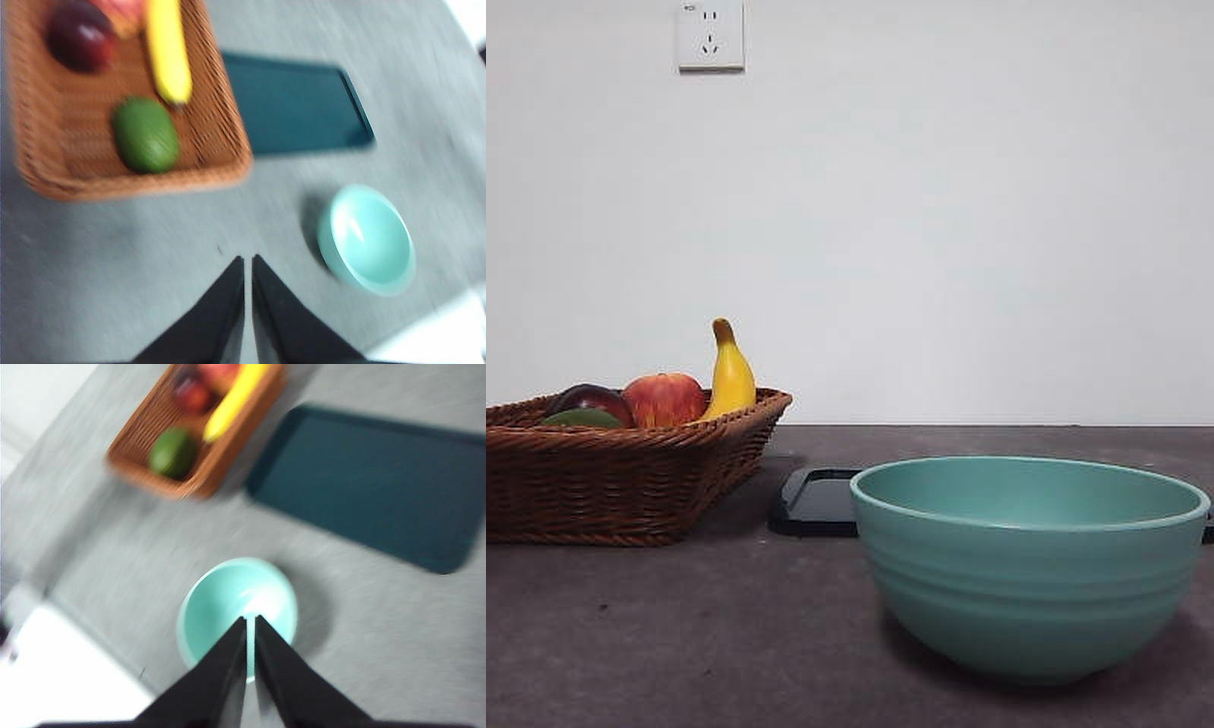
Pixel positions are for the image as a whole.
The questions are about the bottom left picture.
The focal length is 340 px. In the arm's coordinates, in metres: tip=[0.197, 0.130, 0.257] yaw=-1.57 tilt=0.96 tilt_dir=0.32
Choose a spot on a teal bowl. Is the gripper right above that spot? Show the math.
Teal bowl: at (236, 610)
Where the gripper would land: (354, 697)
Gap right in the picture ≈ -0.114 m
Gap up in the picture ≈ 0.092 m
Picture right, in the arm's axes = (cos(yaw), sin(yaw)) = (cos(-1.57), sin(-1.57)) = (0.001, -1.000)
Picture up, in the arm's axes = (-sin(yaw), cos(yaw)) = (1.000, 0.001)
Move = gap right × picture right + gap up × picture up = -0.114 × (0.001, -1.000) + 0.092 × (1.000, 0.001) = (0.092, 0.114) m
Target = tip + move = (0.197, 0.130) + (0.092, 0.114) = (0.289, 0.244) m
Distance to move = √(0.092² + 0.114²) = 0.146 m
Lined up (within 0.02 m)? 0.146 ≥ 0.02, so no
